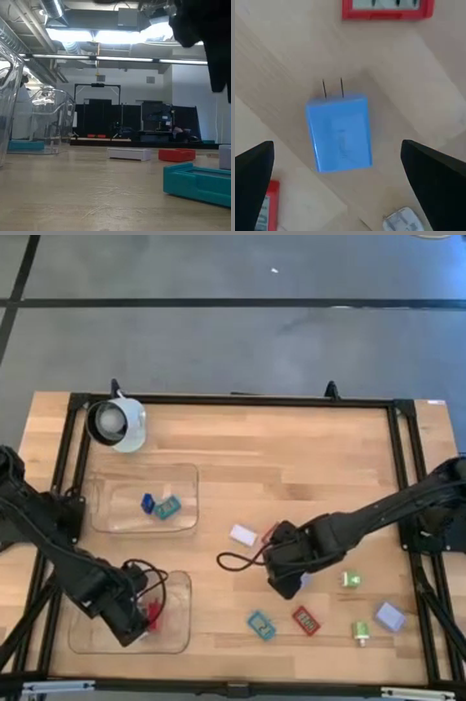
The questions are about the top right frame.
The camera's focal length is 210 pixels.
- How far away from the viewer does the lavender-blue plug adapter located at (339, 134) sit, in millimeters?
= 153
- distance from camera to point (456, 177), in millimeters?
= 75
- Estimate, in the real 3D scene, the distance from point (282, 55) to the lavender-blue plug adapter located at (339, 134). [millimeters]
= 77
